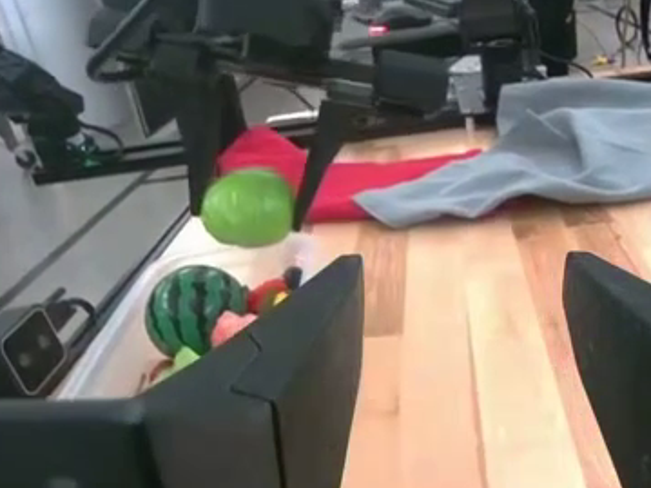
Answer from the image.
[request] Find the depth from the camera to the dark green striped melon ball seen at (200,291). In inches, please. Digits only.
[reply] 14.1
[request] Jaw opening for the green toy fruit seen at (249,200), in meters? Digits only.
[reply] 0.045
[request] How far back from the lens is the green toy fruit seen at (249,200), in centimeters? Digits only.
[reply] 29.9
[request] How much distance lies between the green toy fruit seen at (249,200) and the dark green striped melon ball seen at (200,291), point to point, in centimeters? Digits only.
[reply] 9.4
